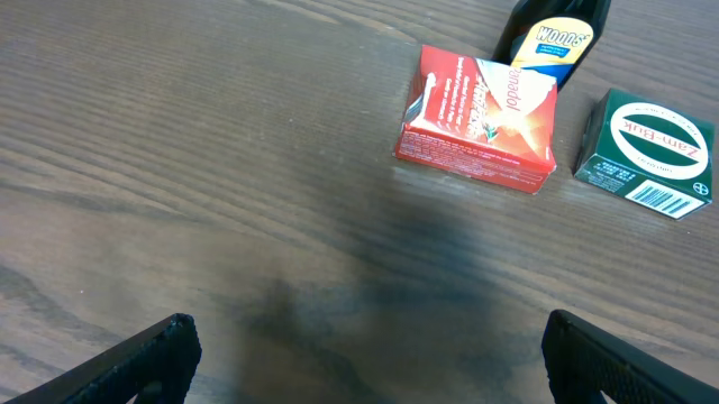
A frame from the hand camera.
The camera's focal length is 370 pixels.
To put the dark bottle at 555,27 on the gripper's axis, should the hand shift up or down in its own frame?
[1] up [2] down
[1]
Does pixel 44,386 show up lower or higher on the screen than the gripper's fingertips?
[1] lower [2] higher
[1]
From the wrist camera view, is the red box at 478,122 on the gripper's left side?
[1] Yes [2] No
[2]
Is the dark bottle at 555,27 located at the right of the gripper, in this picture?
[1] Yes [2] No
[1]
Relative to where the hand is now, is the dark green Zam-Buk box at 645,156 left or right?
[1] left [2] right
[2]
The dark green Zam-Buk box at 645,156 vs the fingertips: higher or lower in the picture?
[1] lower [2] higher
[2]
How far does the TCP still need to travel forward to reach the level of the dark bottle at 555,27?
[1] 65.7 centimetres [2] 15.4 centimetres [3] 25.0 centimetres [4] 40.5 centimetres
[2]
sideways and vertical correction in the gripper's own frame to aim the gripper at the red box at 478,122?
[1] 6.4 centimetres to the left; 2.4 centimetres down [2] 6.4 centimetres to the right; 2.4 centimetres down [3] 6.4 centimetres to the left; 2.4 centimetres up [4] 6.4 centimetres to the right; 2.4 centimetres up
[4]
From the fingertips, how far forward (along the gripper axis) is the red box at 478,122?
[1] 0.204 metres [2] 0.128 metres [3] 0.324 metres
[2]
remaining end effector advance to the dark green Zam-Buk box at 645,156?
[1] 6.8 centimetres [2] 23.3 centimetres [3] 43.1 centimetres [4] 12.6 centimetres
[4]
